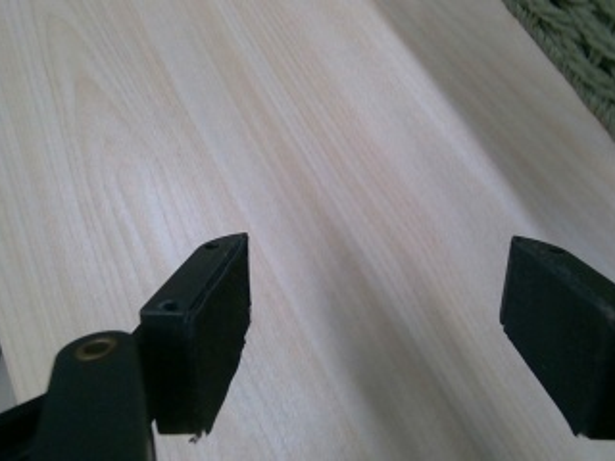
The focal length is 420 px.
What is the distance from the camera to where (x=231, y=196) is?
6.47 inches

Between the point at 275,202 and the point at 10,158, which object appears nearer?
the point at 275,202

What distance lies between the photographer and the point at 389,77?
0.164 m

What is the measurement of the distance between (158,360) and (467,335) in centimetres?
10.2

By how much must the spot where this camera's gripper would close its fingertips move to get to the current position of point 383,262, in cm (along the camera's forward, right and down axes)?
(3.5, 1.1, 0.5)

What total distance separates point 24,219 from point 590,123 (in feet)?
0.741

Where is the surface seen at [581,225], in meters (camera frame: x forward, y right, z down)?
(0.136, 0.094, -0.002)

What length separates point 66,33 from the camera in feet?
0.662

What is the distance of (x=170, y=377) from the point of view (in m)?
0.071

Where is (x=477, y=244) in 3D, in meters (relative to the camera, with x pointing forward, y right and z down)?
(0.141, 0.059, 0.005)

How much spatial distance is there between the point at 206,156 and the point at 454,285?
0.352ft

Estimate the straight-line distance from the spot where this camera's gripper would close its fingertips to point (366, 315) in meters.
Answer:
0.040

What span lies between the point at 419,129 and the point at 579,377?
0.108 metres

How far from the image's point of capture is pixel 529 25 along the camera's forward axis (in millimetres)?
154

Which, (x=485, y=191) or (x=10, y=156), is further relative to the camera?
(x=10, y=156)

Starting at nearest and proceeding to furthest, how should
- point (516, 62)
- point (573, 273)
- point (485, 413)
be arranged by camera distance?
point (573, 273) < point (485, 413) < point (516, 62)

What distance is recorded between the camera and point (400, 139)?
6.16 inches

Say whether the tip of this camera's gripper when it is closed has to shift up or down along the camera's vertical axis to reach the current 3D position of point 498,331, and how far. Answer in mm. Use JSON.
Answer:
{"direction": "down", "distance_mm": 27}

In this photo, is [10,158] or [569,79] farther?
[10,158]

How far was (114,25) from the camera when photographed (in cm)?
19.7

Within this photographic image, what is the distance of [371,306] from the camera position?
0.144m

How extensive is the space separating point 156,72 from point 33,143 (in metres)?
0.062

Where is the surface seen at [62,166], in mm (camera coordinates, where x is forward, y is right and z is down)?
(184, -104, -27)

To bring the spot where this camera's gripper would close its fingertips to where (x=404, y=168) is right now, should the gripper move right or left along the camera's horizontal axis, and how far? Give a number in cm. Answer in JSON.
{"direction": "right", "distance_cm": 2.0}

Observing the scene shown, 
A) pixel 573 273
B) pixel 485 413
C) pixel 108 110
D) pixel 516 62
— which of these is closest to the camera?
pixel 573 273

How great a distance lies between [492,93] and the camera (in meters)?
0.154

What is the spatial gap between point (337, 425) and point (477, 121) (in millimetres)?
119
